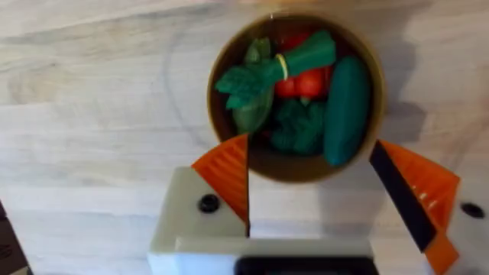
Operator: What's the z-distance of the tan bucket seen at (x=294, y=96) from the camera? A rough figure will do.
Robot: 25 cm.
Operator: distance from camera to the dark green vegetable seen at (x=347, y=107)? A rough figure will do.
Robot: 21 cm.
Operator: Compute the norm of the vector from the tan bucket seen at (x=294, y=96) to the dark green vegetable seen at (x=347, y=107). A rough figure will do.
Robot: 5 cm.
